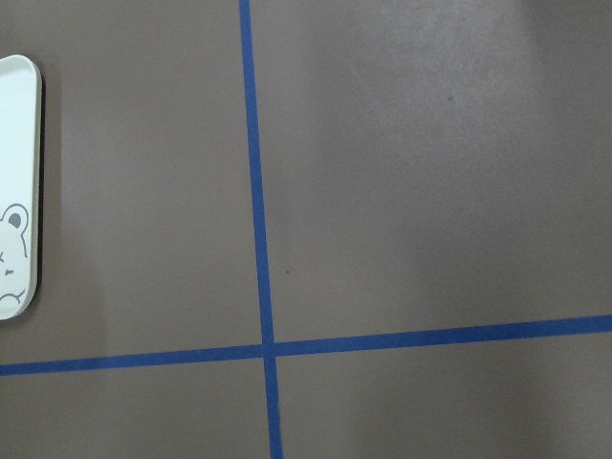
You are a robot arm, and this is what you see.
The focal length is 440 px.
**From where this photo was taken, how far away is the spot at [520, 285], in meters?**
0.290 m.

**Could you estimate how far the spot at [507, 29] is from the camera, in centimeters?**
31.4 cm.

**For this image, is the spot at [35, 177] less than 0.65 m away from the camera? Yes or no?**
Yes.

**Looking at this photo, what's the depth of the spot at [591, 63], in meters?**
0.294 m.

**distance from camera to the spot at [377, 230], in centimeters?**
32.5 cm.

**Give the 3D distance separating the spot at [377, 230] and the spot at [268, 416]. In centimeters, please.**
16.1 cm.

